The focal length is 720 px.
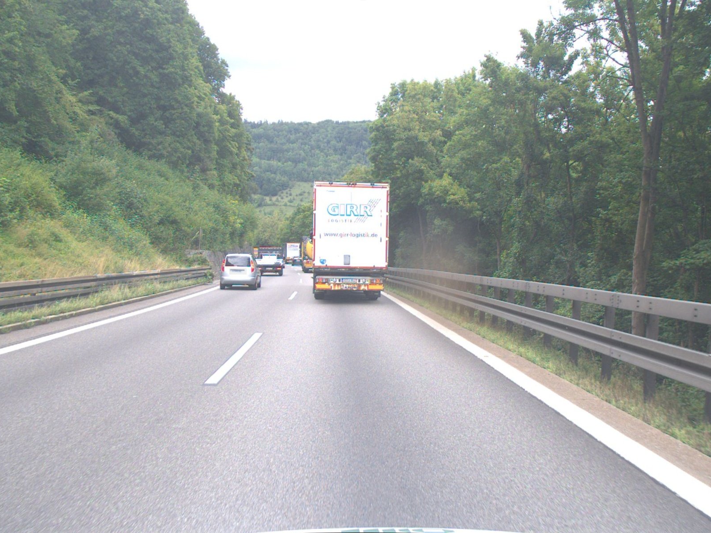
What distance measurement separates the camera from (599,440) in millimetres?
6091

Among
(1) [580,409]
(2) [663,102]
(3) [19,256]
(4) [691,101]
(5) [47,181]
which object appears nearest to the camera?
(1) [580,409]

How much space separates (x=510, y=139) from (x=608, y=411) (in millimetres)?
28091

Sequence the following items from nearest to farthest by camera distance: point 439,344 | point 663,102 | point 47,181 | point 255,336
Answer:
point 439,344 < point 255,336 < point 663,102 < point 47,181

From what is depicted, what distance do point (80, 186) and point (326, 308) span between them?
16.2 meters

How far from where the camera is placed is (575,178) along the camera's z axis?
1141 inches

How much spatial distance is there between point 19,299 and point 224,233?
35.7 m

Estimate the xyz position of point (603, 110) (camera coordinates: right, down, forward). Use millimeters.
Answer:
(10502, -6302, 30233)

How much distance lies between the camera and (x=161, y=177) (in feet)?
151

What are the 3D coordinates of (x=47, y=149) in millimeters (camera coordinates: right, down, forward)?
(-17085, -6211, 39868)

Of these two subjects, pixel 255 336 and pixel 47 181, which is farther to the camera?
pixel 47 181

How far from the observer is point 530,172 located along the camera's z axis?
95.4 feet

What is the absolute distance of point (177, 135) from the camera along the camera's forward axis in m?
54.5

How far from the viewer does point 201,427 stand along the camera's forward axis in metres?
6.39

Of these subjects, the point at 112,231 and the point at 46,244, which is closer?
the point at 46,244

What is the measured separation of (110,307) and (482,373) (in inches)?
553

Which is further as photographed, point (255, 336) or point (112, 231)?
point (112, 231)

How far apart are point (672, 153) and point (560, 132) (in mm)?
5813

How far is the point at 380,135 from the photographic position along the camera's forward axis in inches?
2254

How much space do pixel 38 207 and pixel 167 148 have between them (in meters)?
25.4

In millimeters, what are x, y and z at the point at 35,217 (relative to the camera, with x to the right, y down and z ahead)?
(-11471, -1673, 25817)

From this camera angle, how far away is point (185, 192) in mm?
45196

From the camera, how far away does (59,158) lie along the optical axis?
40.1m
